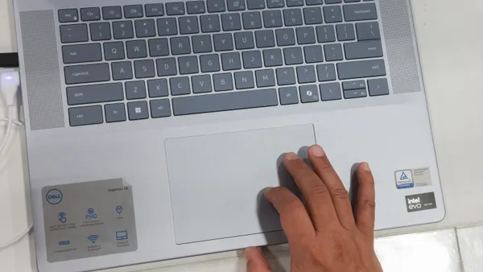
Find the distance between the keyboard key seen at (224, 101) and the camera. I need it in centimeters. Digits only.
61.1
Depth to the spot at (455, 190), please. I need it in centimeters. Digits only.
66.1
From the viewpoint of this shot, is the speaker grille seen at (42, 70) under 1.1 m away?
Yes.
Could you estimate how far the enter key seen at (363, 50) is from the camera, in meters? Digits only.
0.634
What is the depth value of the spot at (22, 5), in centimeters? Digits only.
59.9
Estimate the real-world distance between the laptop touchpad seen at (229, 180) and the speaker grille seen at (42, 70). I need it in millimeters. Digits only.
186
